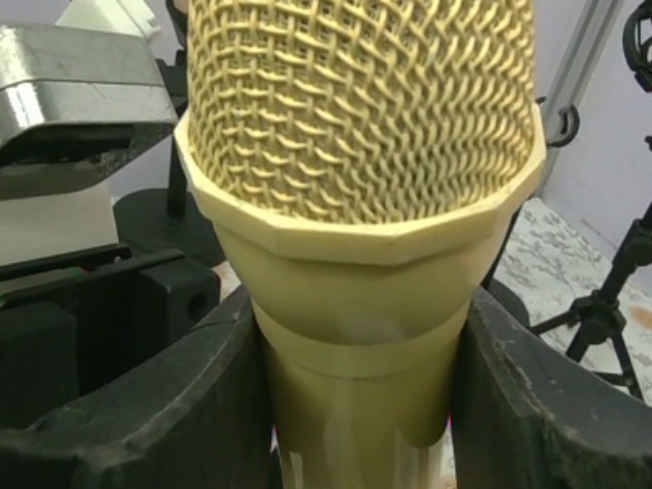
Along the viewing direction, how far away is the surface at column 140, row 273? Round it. Approximately 18 centimeters
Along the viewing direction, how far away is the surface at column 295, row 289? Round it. Approximately 9 centimeters
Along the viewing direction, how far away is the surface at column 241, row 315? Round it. Approximately 12 centimeters
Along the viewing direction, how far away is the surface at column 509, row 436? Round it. Approximately 7 centimeters
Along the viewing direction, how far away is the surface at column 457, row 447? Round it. Approximately 12 centimeters
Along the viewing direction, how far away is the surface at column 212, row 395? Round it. Approximately 9 centimeters
